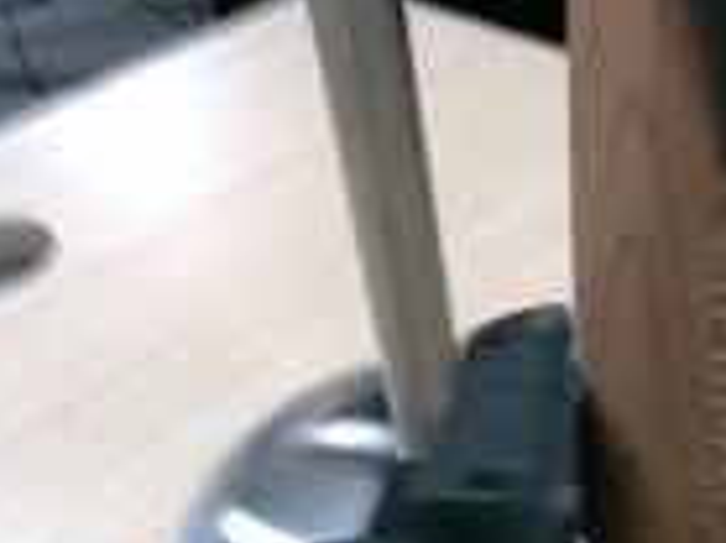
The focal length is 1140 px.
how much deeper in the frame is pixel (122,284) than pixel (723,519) 13.8 inches
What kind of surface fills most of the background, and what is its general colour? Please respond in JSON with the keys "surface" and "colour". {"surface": "wood-grain tabletop", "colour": "light beige"}
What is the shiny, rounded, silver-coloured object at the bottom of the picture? A rounded metallic base
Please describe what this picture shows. The picture is a blurry close view of a greyish upright post by a shiny silver rounded object, with a dark piece and a brown wood-grained panel to the right, against a pale surface.
